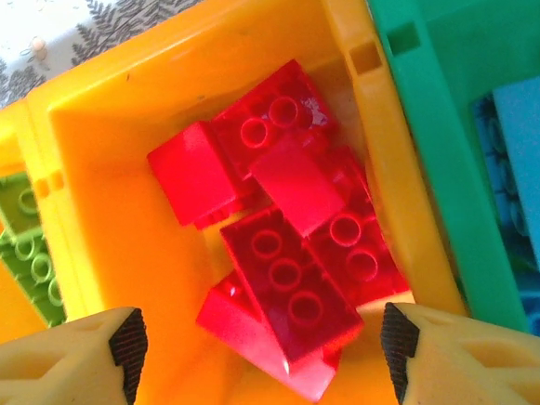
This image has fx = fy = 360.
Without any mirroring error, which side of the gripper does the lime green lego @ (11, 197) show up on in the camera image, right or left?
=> left
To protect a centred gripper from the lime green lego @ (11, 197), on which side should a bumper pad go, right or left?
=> left
